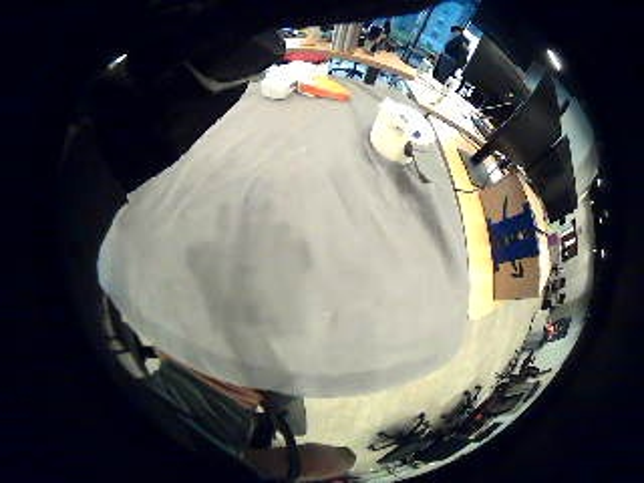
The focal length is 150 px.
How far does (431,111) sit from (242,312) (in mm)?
887

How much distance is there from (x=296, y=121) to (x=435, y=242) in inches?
14.49

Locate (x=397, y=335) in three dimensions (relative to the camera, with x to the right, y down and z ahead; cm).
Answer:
(10.7, 17.1, 18.3)

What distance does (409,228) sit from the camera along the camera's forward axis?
0.804ft

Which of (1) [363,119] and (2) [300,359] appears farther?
(1) [363,119]

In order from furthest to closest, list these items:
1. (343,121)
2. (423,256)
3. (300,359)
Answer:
(343,121) > (423,256) > (300,359)

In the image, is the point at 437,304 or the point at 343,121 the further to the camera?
the point at 343,121

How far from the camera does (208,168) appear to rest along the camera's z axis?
23.1 centimetres

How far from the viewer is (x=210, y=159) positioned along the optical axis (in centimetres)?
23.7

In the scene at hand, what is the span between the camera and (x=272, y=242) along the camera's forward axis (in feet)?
0.684

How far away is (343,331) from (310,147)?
1.002ft

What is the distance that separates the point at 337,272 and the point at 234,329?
0.162 m

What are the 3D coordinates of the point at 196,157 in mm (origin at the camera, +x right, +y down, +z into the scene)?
(-248, -120, 230)

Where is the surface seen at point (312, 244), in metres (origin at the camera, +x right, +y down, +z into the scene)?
(-0.017, 0.034, 0.215)

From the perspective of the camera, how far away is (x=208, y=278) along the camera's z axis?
176 mm

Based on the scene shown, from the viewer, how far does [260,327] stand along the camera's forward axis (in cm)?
16.7

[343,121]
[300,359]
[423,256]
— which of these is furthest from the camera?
[343,121]

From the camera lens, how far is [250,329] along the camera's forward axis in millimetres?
164

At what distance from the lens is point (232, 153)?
0.816 ft

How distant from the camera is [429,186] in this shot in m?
0.264

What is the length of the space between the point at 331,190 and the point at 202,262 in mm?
227

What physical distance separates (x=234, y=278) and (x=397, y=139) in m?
0.340

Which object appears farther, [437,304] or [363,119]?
[363,119]
